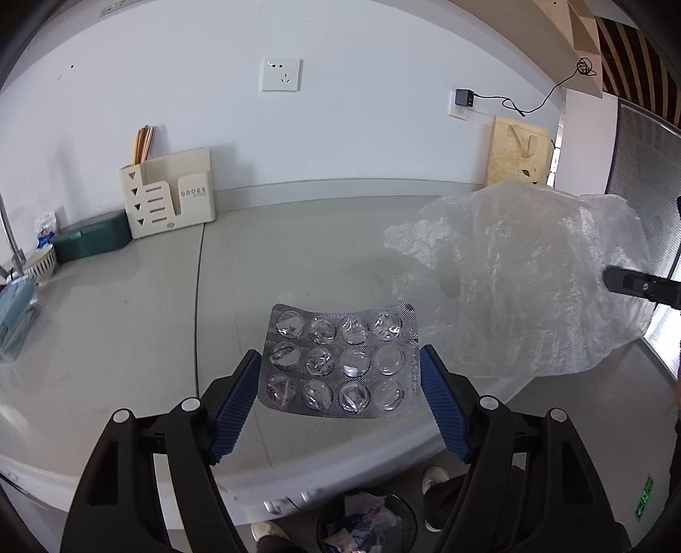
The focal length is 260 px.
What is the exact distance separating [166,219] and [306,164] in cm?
37.8

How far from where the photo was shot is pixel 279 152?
0.591 metres

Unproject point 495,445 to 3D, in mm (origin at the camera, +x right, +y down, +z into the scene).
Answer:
(43, 44, 53)

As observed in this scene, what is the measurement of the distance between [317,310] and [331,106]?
21.59 inches

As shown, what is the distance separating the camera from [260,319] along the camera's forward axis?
0.980 feet

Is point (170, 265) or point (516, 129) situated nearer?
point (170, 265)

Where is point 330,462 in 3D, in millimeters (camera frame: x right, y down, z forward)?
(-7, 138, 169)

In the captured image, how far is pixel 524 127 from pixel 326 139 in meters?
0.686

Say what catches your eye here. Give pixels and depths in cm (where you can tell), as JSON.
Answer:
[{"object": "empty blister pack", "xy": [341, 360], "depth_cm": 12.7}, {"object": "trash bin", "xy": [366, 523]}]

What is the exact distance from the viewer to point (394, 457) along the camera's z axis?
178 mm

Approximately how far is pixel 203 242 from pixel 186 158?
0.210 m

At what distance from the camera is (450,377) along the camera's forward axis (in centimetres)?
8.7

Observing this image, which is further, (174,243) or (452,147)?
(452,147)

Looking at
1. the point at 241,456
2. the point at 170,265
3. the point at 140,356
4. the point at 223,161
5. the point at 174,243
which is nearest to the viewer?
the point at 241,456

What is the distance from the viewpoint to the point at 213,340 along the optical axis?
0.867 ft

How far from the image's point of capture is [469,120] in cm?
73.0

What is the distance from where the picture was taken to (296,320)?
5.60 inches

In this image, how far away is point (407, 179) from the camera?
775 millimetres
